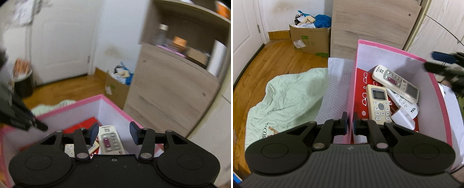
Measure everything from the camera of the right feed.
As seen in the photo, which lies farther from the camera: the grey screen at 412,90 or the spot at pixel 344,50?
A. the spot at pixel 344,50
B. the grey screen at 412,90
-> A. the spot at pixel 344,50
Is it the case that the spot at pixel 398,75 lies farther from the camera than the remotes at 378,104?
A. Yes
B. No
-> A. Yes
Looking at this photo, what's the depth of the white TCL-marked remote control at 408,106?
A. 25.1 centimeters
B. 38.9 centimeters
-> A. 25.1 centimeters
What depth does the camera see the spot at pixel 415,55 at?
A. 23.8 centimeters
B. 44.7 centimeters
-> A. 23.8 centimeters
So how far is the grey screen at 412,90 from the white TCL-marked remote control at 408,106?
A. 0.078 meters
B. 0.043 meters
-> B. 0.043 meters
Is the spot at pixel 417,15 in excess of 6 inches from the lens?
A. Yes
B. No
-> A. Yes
